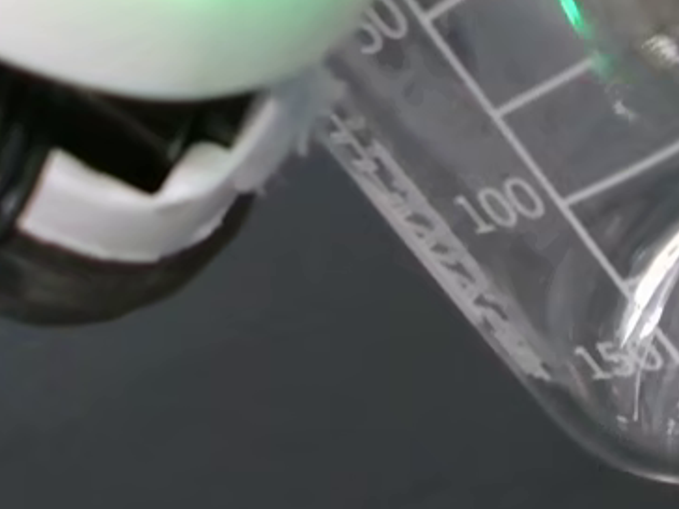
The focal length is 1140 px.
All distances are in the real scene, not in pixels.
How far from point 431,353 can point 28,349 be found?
0.322 ft

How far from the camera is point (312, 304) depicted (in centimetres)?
26.2

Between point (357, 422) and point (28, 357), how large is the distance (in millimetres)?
86

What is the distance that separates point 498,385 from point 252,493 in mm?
55

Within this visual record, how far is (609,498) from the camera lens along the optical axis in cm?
20.5

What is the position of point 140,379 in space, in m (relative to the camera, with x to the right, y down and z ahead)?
(-0.045, 0.028, 0.255)

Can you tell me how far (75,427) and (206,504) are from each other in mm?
41

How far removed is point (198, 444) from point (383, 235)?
2.80 inches

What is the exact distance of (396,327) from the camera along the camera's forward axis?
0.250m

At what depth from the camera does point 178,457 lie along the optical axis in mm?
235

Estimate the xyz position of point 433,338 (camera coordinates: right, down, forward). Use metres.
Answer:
(0.020, 0.018, 0.245)

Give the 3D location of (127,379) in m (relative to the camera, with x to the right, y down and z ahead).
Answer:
(-0.048, 0.028, 0.256)

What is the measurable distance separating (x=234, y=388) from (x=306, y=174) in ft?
0.247

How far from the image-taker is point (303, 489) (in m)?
0.221

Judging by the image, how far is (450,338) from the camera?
9.62 inches

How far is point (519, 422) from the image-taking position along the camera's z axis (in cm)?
22.3

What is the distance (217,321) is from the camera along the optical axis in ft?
0.868

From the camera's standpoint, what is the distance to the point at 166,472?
0.232 metres
